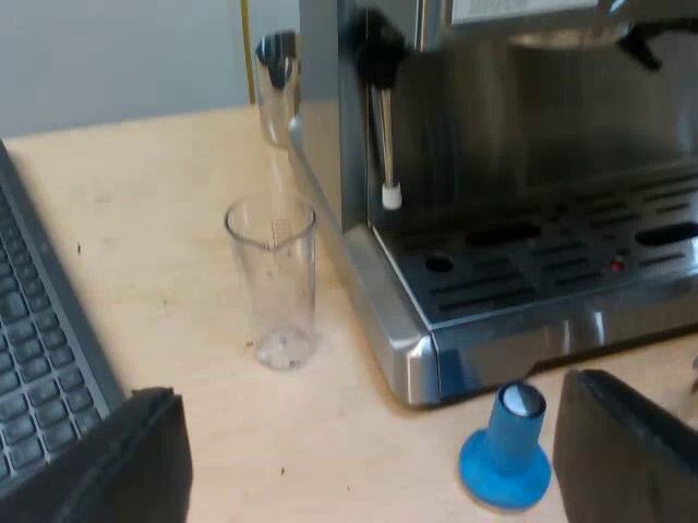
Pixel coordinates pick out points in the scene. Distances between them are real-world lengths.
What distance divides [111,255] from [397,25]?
1.087 feet

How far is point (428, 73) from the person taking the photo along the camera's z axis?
1.349 ft

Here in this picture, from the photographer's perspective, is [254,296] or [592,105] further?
[592,105]

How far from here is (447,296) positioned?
411mm

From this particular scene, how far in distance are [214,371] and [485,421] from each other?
179 millimetres

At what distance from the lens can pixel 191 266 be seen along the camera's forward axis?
52.1cm

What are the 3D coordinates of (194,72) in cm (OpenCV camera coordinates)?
(-27.7, -35.0, 113.0)

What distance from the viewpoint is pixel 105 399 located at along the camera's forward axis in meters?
0.400

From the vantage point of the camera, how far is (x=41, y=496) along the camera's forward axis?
0.081 m

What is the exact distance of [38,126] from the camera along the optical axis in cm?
109.9

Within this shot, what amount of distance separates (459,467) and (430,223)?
0.171 m

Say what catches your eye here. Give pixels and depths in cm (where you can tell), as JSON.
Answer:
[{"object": "blue tamper", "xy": [507, 448], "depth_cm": 34.6}, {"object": "espresso machine", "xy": [524, 163], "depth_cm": 47.9}, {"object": "clear measuring glass", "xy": [273, 280]}]

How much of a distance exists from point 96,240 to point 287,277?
0.241 metres

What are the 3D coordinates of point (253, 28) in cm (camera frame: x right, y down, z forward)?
(-17.5, -41.7, 111.2)

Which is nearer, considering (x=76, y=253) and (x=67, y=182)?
(x=76, y=253)

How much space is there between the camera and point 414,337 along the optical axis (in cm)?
38.7

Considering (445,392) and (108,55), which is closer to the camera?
(445,392)

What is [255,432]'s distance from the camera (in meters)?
0.403
